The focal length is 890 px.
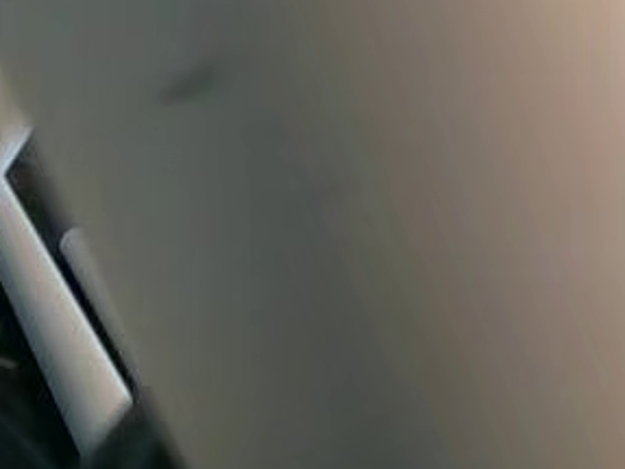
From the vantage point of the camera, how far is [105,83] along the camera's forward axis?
65 mm

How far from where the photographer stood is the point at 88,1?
0.06 meters

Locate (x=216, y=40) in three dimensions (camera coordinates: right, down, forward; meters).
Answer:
(-0.006, -0.013, 0.060)

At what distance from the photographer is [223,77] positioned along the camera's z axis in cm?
6.0

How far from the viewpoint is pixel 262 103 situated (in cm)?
6.0

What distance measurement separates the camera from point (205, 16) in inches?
2.34

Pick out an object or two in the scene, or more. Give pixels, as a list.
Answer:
- shaft [353,232]

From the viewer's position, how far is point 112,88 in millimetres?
65

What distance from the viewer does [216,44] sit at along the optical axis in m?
0.06

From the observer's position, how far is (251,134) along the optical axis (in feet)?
0.20
